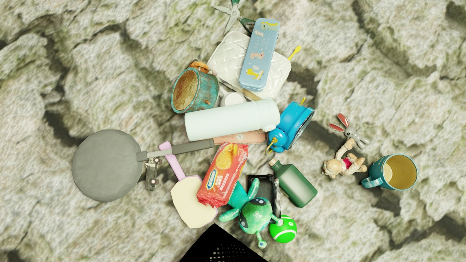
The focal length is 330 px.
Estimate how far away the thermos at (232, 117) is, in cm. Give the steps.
Edge pixels: (185, 129), (279, 112)
Actual size across the view ≈ 21.3 cm
Size in the image = √((279 - 185)² + (129 - 112)²) = 96 px
Distance = focal length × actual size / size in the image = 330 × 21.3 / 96 = 73.2 cm
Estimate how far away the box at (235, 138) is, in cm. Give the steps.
Edge pixels: (214, 143), (266, 134)
Actual size across the view ≈ 13.3 cm
Size in the image = √((266 - 214)² + (143 - 134)²) = 53 px
Distance = focal length × actual size / size in the image = 330 × 13.3 / 53 = 82.8 cm
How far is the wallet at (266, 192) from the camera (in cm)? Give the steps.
Edge pixels: (273, 175), (273, 214)
Actual size across the view ≈ 9.4 cm
Size in the image = 214 - 175 = 39 px
Distance = focal length × actual size / size in the image = 330 × 9.4 / 39 = 79.5 cm
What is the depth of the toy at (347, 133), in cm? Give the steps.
Edge pixels: (337, 115), (370, 142)
Actual size across the view ≈ 11.0 cm
Size in the image = √((370 - 337)² + (142 - 115)²) = 43 px
Distance = focal length × actual size / size in the image = 330 × 11.0 / 43 = 84.4 cm
